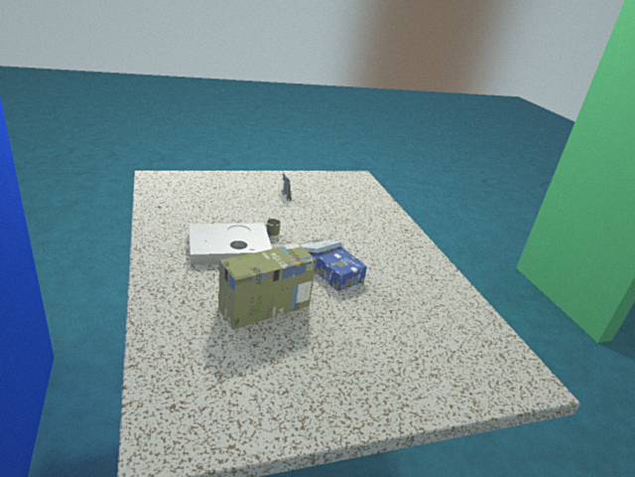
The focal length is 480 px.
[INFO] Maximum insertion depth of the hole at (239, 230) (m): 0.003
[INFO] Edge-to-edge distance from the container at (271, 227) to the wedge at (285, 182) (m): 0.174
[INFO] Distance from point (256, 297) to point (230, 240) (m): 0.249
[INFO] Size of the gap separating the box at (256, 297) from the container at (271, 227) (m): 0.197
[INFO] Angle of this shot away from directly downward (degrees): 60
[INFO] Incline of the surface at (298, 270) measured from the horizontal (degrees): 90
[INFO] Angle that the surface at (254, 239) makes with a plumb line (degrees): 90
